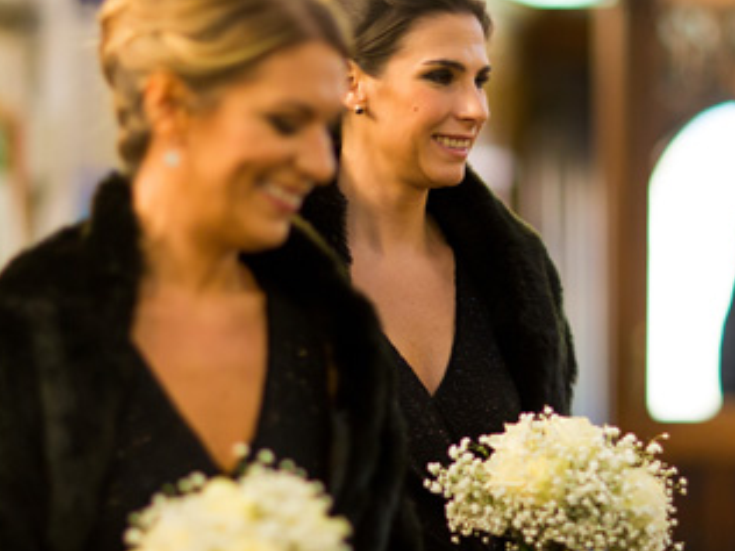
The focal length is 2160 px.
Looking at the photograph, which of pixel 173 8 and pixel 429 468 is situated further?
pixel 429 468

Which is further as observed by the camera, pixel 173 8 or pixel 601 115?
pixel 601 115

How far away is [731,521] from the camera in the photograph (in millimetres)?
8614

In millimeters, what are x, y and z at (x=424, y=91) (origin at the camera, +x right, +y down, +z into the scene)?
(72, -231, 2714)

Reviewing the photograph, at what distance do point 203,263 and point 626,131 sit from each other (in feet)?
22.4

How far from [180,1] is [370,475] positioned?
0.48 metres

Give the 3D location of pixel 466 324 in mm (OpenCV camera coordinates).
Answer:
(129, 64, 2812)

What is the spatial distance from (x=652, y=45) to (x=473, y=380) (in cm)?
604

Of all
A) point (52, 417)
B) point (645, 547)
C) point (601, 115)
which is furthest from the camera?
point (601, 115)

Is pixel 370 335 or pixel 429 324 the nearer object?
pixel 370 335

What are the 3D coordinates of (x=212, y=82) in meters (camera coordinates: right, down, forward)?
(-0.13, -0.17, 1.85)

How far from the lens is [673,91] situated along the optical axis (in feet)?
28.4

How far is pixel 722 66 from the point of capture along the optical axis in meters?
8.60

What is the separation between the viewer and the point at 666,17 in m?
8.63

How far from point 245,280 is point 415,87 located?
73 centimetres

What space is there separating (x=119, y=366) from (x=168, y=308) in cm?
9

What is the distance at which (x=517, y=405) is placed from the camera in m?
2.80

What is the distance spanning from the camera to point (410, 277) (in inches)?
111

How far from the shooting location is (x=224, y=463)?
193 cm

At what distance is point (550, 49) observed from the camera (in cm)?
1471

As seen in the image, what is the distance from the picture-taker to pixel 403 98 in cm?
272

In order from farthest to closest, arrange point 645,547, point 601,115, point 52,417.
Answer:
point 601,115 → point 645,547 → point 52,417

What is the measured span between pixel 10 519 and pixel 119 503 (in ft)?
0.33
